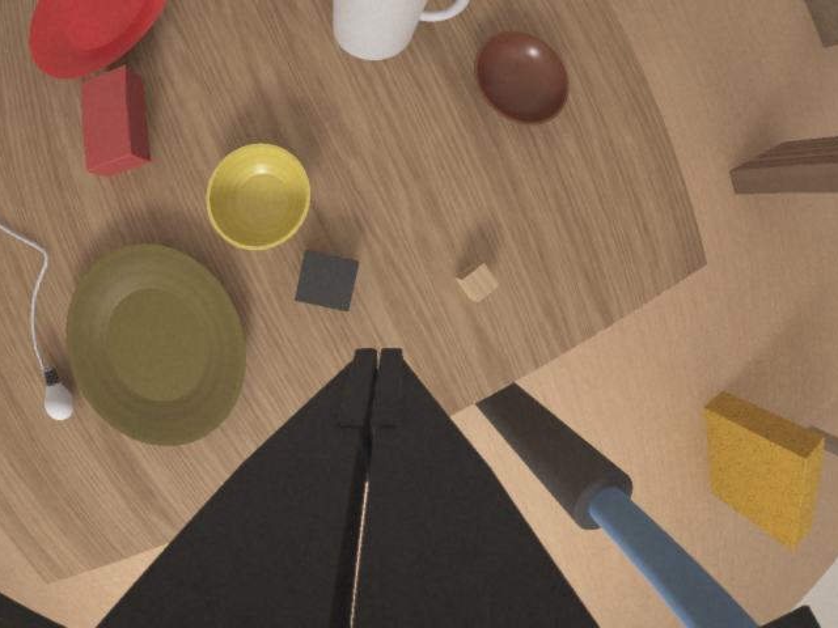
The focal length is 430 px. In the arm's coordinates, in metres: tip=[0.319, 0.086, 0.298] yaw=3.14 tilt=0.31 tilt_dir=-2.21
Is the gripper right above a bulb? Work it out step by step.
Bulb: pixel (56, 395)
Where the gripper would land: (349, 277)
Offset right in the image ≈ -0.311 m
Offset up in the image ≈ -0.098 m
Image right, in the arm's axes = (cos(yaw), sin(yaw)) = (cos(3.14), sin(3.14)) = (-1.000, 0.002)
Image up, in the arm's axes = (-sin(yaw), cos(yaw)) = (-0.002, -1.000)
Move = offset right * image right + offset up * image up = -0.311 * (-1.000, 0.002) + (-0.098) * (-0.002, -1.000) = (0.311, 0.097) m
New position = tip + move = (0.319, 0.086) + (0.311, 0.097) = (0.630, 0.183) m
Distance to move = sqrt(0.311^2 + 0.097^2) = 0.326 m
Lined up (within 0.02 m)? 0.326 >= 0.02, so no
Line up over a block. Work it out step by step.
Block: pixel (326, 280)
Where the gripper would land: (349, 277)
Offset right in the image ≈ -0.019 m
Offset up in the image ≈ -0.001 m
Image right, in the arm's axes = (cos(yaw), sin(yaw)) = (cos(3.14), sin(3.14)) = (-1.000, 0.002)
Image up, in the arm's axes = (-sin(yaw), cos(yaw)) = (-0.002, -1.000)
Move = offset right * image right + offset up * image up = -0.019 * (-1.000, 0.002) + (-0.001) * (-0.002, -1.000) = (0.019, 0.001) m
New position = tip + move = (0.319, 0.086) + (0.019, 0.001) = (0.338, 0.087) m
Distance to move = sqrt(0.019^2 + 0.001^2) = 0.019 m
Lined up already (within 0.02 m)? 0.019 < 0.02, so yes
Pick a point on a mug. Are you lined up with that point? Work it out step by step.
Mug: pixel (382, 24)
Where the gripper would land: (349, 277)
Offset right in the image ≈ 0.025 m
Offset up in the image ≈ 0.205 m
Image right, in the arm's axes = (cos(yaw), sin(yaw)) = (cos(3.14), sin(3.14)) = (-1.000, 0.002)
Image up, in the arm's axes = (-sin(yaw), cos(yaw)) = (-0.002, -1.000)
Move = offset right * image right + offset up * image up = 0.025 * (-1.000, 0.002) + 0.205 * (-0.002, -1.000) = (-0.025, -0.205) m
New position = tip + move = (0.319, 0.086) + (-0.025, -0.205) = (0.294, -0.119) m
Distance to move = sqrt((-0.025)^2 + (-0.205)^2) = 0.207 m
Lined up (within 0.02 m)? 0.207 >= 0.02, so no
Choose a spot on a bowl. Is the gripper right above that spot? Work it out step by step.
Bowl: pixel (258, 196)
Where the gripper would land: (349, 277)
Offset right in the image ≈ -0.079 m
Offset up in the image ≈ 0.075 m
Image right, in the arm's axes = (cos(yaw), sin(yaw)) = (cos(3.14), sin(3.14)) = (-1.000, 0.002)
Image up, in the arm's axes = (-sin(yaw), cos(yaw)) = (-0.002, -1.000)
Move = offset right * image right + offset up * image up = -0.079 * (-1.000, 0.002) + 0.075 * (-0.002, -1.000) = (0.079, -0.075) m
New position = tip + move = (0.319, 0.086) + (0.079, -0.075) = (0.398, 0.011) m
Distance to move = sqrt(0.079^2 + (-0.075)^2) = 0.109 m
Lined up (within 0.02 m)? 0.109 >= 0.02, so no
